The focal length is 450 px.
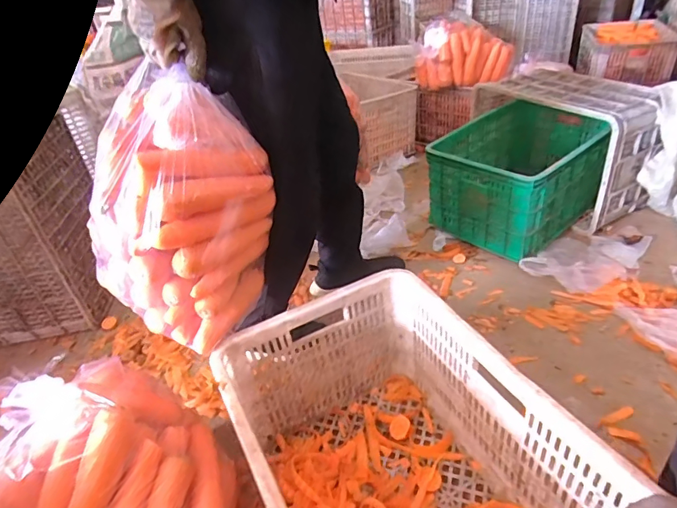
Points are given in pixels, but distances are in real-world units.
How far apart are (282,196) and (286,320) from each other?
0.25m

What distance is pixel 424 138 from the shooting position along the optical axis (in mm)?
2003

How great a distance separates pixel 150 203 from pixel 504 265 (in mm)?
944

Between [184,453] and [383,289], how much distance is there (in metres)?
0.40

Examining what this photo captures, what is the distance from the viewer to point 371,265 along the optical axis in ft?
3.90

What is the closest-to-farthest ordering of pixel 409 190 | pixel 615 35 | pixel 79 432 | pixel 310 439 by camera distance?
1. pixel 79 432
2. pixel 310 439
3. pixel 409 190
4. pixel 615 35

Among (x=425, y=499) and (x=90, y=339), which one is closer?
(x=425, y=499)

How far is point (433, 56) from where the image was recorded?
5.860 ft

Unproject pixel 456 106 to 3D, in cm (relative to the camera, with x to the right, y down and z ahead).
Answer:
(47.6, -59.5, 179.8)

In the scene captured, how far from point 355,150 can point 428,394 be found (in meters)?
0.53

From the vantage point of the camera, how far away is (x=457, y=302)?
1.11 meters

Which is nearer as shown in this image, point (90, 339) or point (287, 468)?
point (287, 468)

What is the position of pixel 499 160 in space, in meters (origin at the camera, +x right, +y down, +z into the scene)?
(0.531, -0.308, 1.469)

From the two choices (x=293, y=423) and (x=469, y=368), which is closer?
(x=469, y=368)

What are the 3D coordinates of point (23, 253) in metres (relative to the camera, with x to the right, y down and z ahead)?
(-0.705, -0.001, 0.997)

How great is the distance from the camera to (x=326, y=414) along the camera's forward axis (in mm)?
865

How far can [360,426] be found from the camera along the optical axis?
32.80 inches

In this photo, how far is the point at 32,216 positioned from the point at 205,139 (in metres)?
0.62

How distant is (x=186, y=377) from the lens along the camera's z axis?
99.1 centimetres

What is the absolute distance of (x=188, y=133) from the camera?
1.928 feet

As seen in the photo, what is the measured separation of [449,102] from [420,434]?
139.7 centimetres

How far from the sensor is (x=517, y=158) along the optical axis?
4.879ft

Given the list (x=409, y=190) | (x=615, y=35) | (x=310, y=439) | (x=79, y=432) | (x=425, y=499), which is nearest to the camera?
(x=79, y=432)
